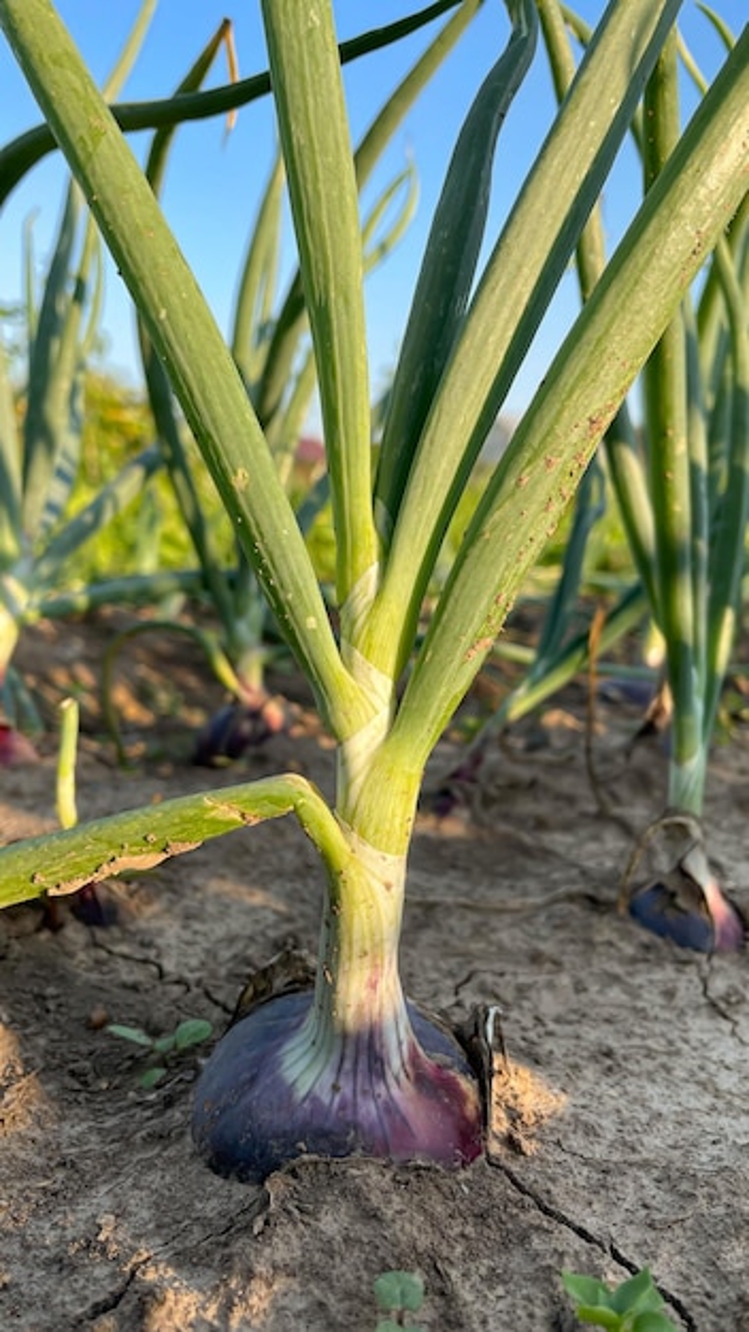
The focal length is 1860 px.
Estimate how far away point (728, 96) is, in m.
0.424
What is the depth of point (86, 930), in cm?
61.4
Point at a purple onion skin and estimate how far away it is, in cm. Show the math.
Pixel: (343, 1101)
Edges: (196, 1096), (479, 1099)
Size in pixels = √((479 − 196)² + (1099 − 1096)²) = 283 px
Physical size ≈ 7.0 cm
Depth = focal length × physical size / size in pixels = 1860 × 7.0 / 283 = 46.0 cm
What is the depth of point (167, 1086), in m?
0.509
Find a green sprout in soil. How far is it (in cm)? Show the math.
Pixel: (162, 1045)
Edges: (111, 1035), (211, 1033)
Size in pixels = √((211 − 111)² + (1035 − 1033)²) = 100 px
Physical size ≈ 2.8 cm
Depth = focal length × physical size / size in pixels = 1860 × 2.8 / 100 = 52.1 cm
